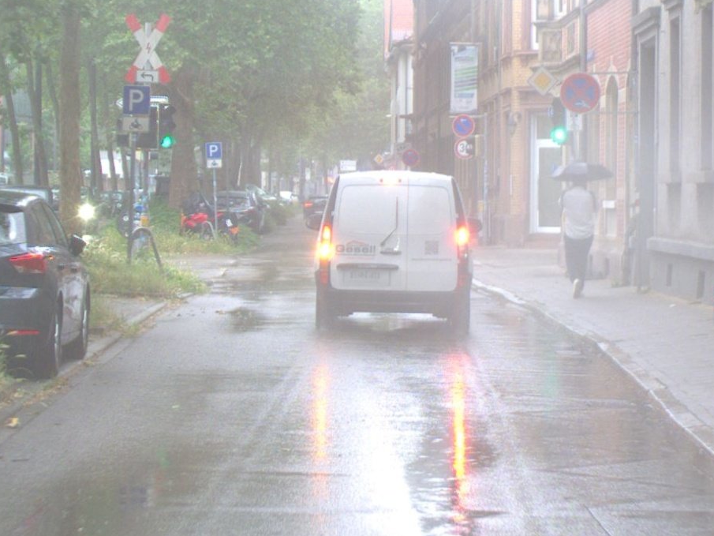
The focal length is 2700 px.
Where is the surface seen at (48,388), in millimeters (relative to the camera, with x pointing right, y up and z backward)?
(-2263, -879, -19842)

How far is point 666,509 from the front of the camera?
13.3 meters

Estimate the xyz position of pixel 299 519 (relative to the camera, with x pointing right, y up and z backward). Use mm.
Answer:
(-264, -1141, -12379)

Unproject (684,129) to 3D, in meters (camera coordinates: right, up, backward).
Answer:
(4.63, 1.94, -38.12)

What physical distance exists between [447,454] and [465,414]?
48 cm

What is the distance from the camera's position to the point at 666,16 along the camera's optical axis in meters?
39.2

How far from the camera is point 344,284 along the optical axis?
29.3m

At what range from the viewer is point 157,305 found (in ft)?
110

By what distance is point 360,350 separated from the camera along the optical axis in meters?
29.6

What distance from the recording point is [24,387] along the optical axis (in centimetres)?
1866

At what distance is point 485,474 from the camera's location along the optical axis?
29.5 meters

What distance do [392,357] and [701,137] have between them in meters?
8.85

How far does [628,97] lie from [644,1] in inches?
102

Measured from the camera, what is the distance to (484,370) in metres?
29.6

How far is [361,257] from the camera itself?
2955cm

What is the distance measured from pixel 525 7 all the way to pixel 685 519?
61.7 meters
